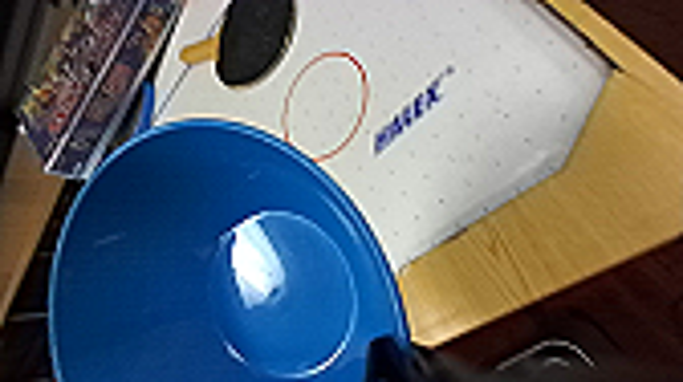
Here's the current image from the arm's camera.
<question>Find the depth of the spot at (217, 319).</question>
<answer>roughly 19.9 centimeters</answer>
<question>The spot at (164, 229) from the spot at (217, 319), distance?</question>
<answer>roughly 5.7 centimeters</answer>
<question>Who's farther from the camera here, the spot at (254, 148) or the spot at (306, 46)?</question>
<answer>the spot at (306, 46)</answer>
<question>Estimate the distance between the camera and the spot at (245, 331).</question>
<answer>roughly 19.3 centimeters</answer>
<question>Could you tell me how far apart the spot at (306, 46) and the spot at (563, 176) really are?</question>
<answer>roughly 31.1 centimeters</answer>
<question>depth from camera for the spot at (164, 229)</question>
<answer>roughly 18.3 centimeters</answer>
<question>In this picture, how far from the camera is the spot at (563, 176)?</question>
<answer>roughly 23.1 centimeters</answer>
